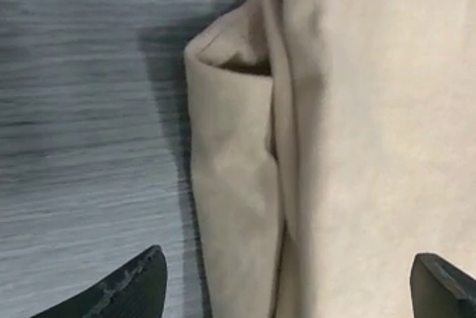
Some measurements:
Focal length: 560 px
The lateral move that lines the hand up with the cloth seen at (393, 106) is 4 cm to the right.
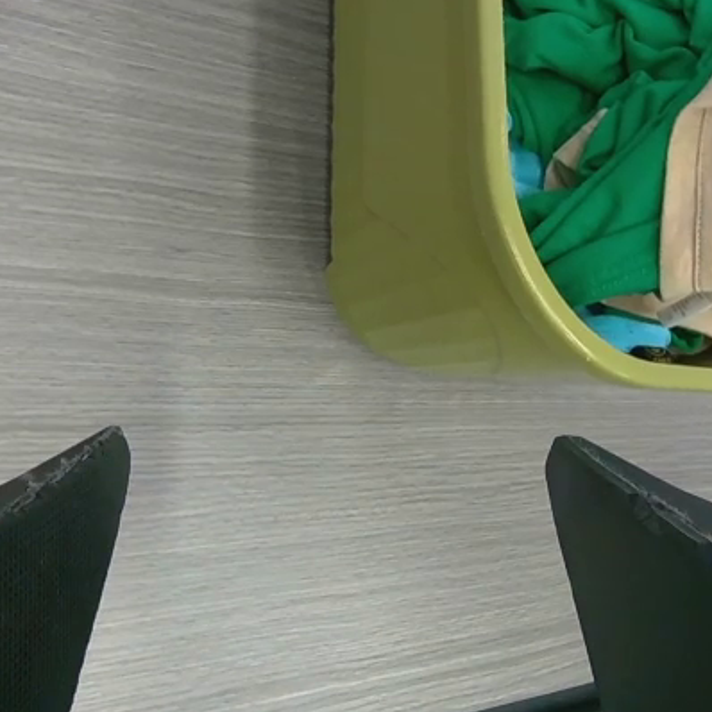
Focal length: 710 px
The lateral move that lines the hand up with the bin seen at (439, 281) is 4 cm to the right.
